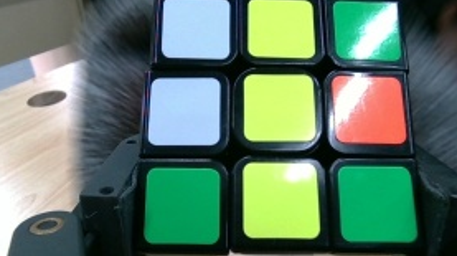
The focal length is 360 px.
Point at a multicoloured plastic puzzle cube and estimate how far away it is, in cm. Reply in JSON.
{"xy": [277, 169], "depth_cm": 8.1}
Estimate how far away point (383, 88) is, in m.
0.08
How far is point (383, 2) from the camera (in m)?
0.09
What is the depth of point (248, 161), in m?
0.08
